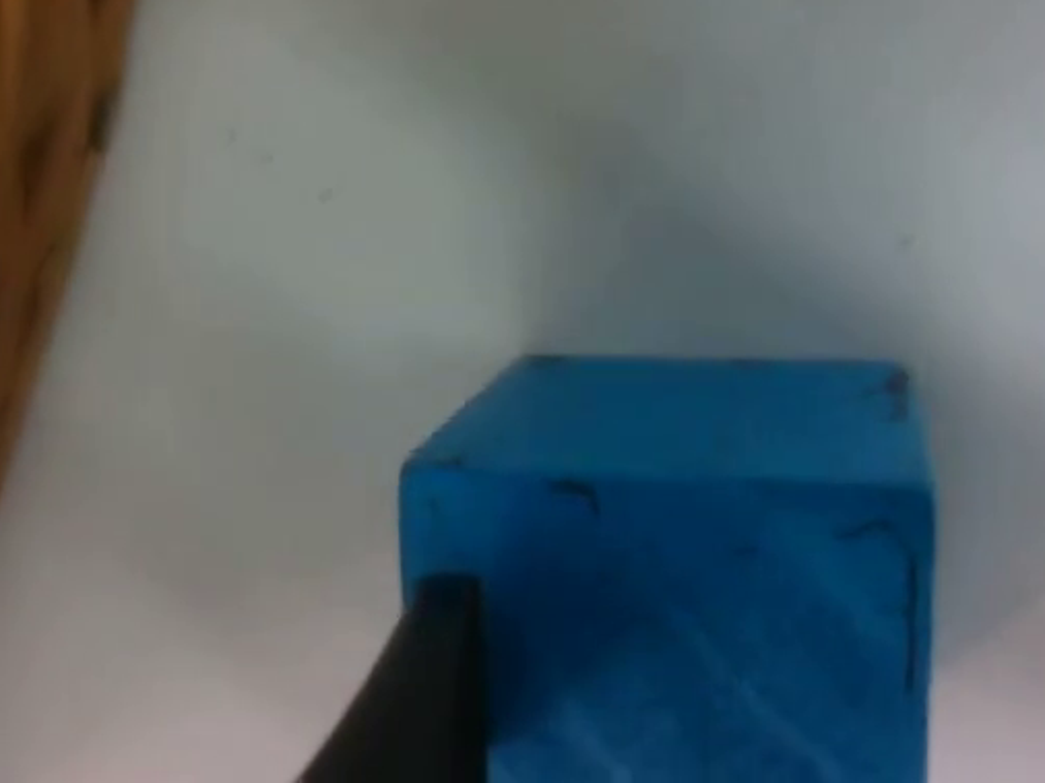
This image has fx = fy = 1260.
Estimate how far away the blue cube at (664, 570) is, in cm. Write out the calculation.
True size ~ 4.6 cm
Edges: (401, 570), (932, 570)
Apparent size = 932 - 401 = 531 px
Depth = focal length * true size / apparent size = 1260 * 4.6 / 531 = 10.9 cm
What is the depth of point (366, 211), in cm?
16.2
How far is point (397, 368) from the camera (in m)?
0.17
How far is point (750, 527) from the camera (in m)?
0.11
